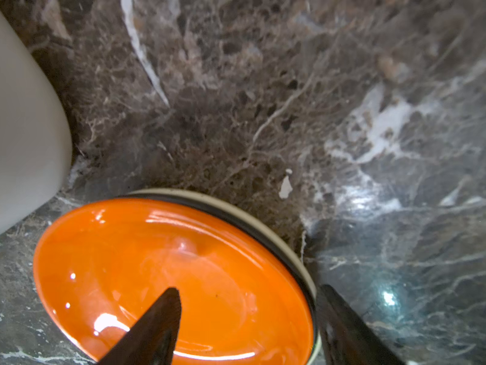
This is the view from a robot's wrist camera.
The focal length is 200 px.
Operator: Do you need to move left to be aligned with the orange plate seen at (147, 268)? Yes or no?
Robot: Yes.
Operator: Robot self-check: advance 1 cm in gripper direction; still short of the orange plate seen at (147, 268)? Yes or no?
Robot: Yes.
